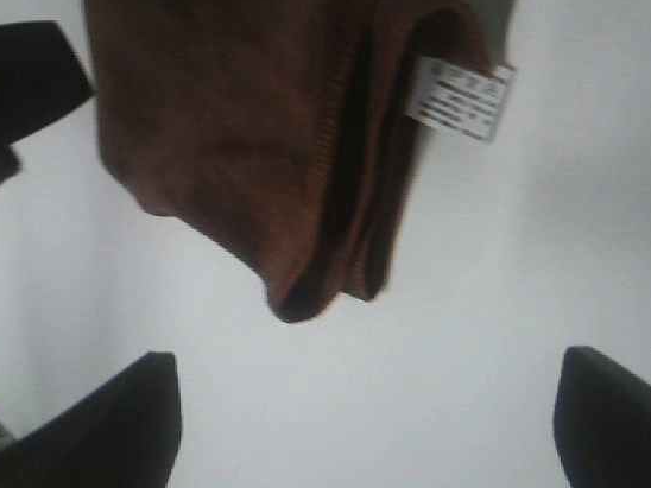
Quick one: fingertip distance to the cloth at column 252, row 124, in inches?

4.9 inches, roughly.

